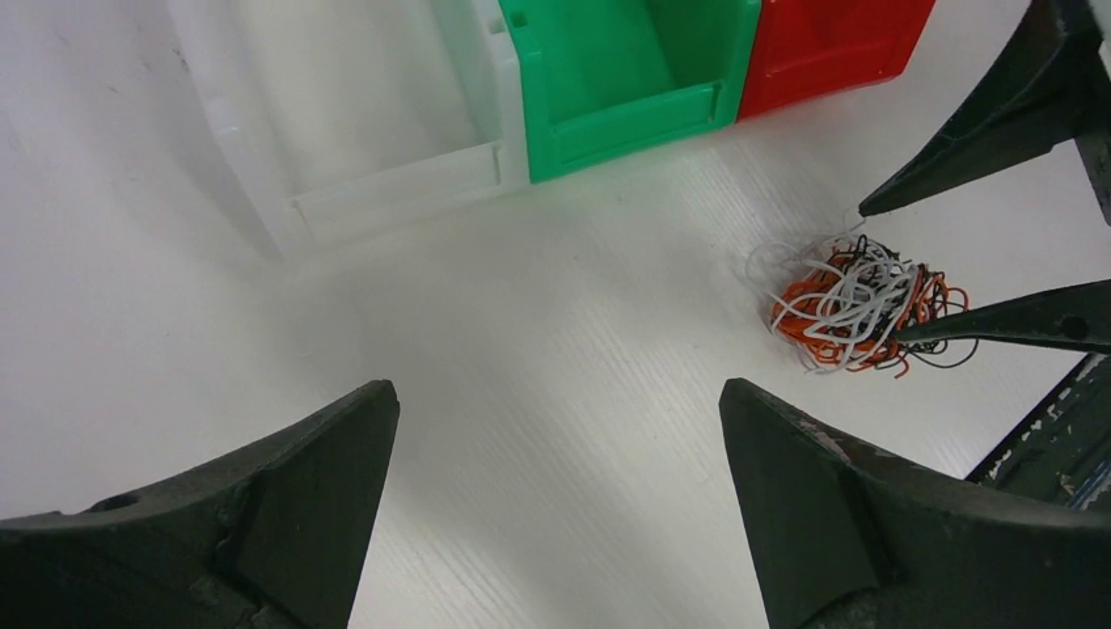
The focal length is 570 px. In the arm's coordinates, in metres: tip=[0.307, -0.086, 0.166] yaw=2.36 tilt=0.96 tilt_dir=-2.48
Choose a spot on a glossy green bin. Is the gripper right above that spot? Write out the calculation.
Glossy green bin: pixel (634, 64)
Going straight down, the gripper lands at: (503, 371)
Error right in the picture ≈ 0.074 m
Error up in the picture ≈ 0.176 m
Picture right, in the arm's axes = (cos(yaw), sin(yaw)) = (cos(2.36), sin(2.36)) = (-0.710, 0.704)
Picture up, in the arm's axes = (-sin(yaw), cos(yaw)) = (-0.704, -0.710)
Move = error right * picture right + error up * picture up = 0.074 * (-0.710, 0.704) + 0.176 * (-0.704, -0.710) = (-0.176, -0.073) m
New position = tip + move = (0.307, -0.086) + (-0.176, -0.073) = (0.131, -0.159) m
Length of the move = sqrt((-0.176)^2 + (-0.073)^2) = 0.191 m
Lined up (within 0.02 m)? 0.191 >= 0.02, so no
